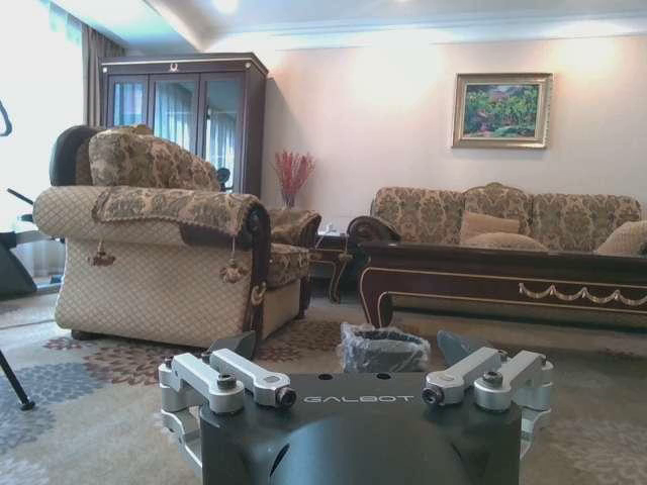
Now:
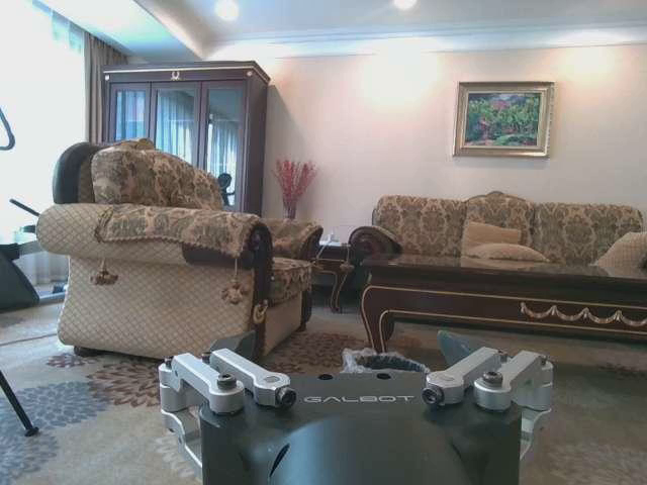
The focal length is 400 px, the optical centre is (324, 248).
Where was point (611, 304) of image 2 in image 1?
[609, 284]
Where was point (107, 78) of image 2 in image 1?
[105, 70]
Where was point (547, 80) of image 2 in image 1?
[545, 71]
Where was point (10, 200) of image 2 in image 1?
[8, 190]
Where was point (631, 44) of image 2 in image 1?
[630, 36]
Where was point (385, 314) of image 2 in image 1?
[384, 296]
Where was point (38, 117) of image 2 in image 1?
[36, 108]
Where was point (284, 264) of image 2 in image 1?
[282, 248]
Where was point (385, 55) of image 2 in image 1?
[383, 47]
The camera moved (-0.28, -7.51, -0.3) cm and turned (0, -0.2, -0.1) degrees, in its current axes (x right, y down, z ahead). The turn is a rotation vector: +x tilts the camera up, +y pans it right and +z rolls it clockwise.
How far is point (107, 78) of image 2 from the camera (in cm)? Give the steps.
Same point in image 1: (105, 70)
Lens distortion: small
Without the rotation = (105, 70) rotated by (0, 0.2, 0.1) degrees = (107, 70)
Parallax in y = 70 - 78 = -8 px, too small to triangulate
Estimated depth ~ 376.0 cm
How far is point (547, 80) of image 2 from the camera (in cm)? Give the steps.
Same point in image 1: (545, 71)
Lens distortion: small
Without the rotation = (545, 71) rotated by (0, 0.2, 0.1) degrees = (547, 71)
Parallax in y = 71 - 80 = -9 px, too small to triangulate
Estimated depth ~ 337.2 cm
